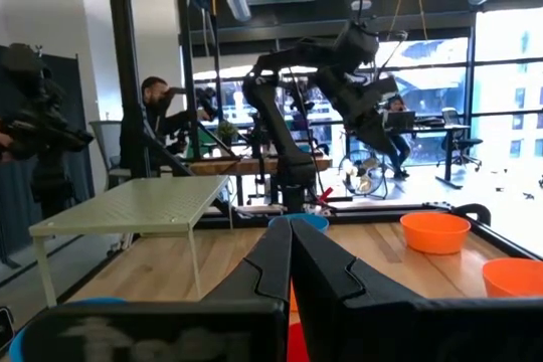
Question: If the gripper were to line up with the perforated plate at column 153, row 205, would it shift left or right?
(A) left (B) right
Answer: (A) left

